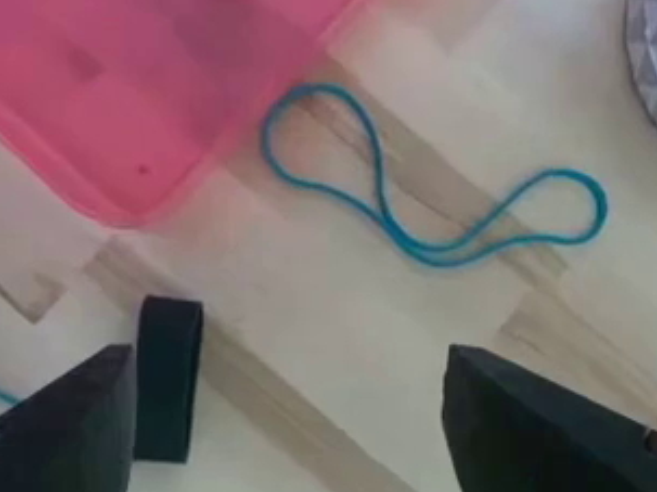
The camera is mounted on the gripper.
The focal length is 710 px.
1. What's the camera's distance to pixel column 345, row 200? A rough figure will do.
Roughly 27 cm from the viewpoint.
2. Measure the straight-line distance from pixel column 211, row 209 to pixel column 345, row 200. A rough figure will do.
My estimate is 5 cm.
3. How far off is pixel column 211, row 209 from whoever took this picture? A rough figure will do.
That's 26 cm.
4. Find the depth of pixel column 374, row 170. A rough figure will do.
27 cm, roughly.
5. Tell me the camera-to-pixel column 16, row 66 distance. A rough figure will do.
Pixel column 16, row 66 sits about 25 cm away.
